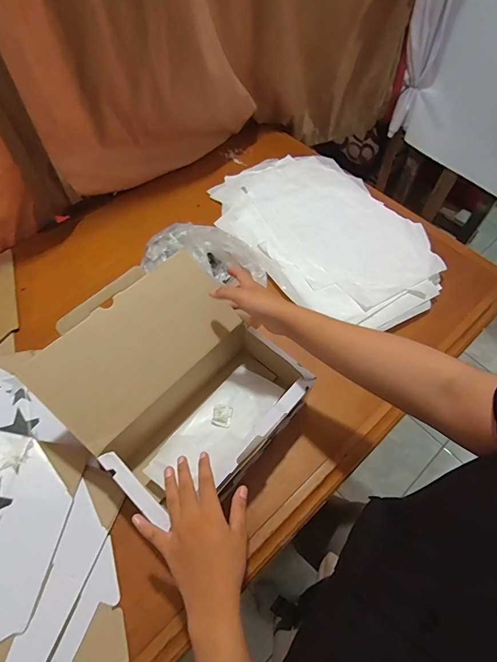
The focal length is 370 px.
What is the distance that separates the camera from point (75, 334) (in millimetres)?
481

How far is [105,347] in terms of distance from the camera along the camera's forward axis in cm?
50.2

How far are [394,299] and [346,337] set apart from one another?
31.5 centimetres

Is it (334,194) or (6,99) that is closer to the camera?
(6,99)

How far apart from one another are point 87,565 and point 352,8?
4.134ft

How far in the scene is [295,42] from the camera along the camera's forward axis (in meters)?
0.881

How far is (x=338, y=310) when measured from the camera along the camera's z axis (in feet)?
2.246

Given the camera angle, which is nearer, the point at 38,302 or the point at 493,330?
the point at 38,302

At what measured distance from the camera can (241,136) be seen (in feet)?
3.224

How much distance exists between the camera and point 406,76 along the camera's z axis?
3.209ft

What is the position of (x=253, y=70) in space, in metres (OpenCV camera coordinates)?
(0.013, -0.628, 0.880)

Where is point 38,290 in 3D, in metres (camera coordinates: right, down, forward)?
(-0.419, -0.080, 0.733)

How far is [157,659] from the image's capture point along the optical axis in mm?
454

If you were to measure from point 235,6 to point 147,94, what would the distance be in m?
0.254

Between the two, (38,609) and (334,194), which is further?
(334,194)

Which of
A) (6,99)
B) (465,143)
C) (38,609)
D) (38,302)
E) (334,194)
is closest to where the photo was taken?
(38,609)

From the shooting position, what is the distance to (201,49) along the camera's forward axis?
0.691 metres

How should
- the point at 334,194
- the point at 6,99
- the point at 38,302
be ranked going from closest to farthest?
1. the point at 6,99
2. the point at 38,302
3. the point at 334,194

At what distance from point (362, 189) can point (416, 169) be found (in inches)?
37.12

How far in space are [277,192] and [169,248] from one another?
30.6 cm

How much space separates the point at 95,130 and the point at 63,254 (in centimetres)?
26.2

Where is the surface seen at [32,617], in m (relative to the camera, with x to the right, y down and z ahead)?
(-0.265, 0.352, 0.451)

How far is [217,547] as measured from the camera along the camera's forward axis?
372 millimetres
